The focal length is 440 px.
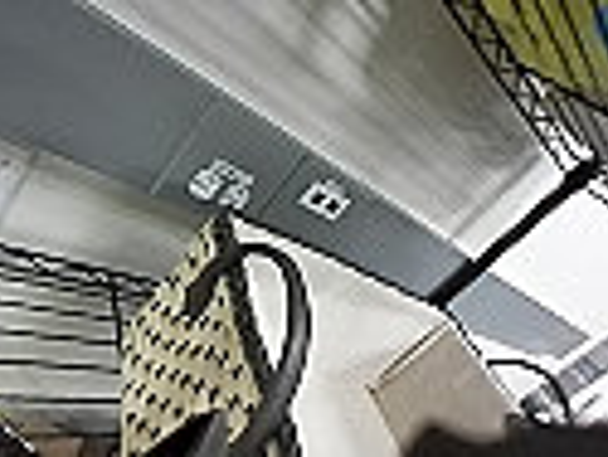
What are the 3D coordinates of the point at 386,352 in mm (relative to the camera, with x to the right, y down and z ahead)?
(105, 159, 559)

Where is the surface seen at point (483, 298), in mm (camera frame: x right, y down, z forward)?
(358, 141, 884)

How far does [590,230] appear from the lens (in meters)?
0.944

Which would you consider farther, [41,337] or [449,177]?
[449,177]

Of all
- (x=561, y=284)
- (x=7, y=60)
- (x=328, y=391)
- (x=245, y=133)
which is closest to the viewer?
(x=7, y=60)

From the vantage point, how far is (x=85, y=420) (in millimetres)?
634

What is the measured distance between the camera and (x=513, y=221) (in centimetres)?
83.0

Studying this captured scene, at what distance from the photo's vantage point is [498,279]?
2.820ft

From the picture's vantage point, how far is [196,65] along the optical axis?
1.363ft

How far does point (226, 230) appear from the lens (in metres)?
0.345

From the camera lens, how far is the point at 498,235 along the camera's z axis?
0.843 m

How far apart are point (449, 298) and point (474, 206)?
16.8 cm

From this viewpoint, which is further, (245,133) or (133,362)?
(245,133)

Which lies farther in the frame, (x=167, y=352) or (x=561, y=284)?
(x=561, y=284)

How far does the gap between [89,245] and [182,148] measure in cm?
17.9

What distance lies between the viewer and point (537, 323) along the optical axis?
1099 millimetres

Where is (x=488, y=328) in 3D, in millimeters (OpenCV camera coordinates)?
(415, 225, 995)

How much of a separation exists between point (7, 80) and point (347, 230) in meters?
0.414

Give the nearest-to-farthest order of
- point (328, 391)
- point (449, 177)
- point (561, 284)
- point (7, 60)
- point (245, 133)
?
point (7, 60) < point (245, 133) < point (328, 391) < point (449, 177) < point (561, 284)

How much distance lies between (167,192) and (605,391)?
7.903 ft

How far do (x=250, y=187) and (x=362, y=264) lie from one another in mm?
256

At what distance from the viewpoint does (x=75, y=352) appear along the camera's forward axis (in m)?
0.576

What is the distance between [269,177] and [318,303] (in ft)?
0.488
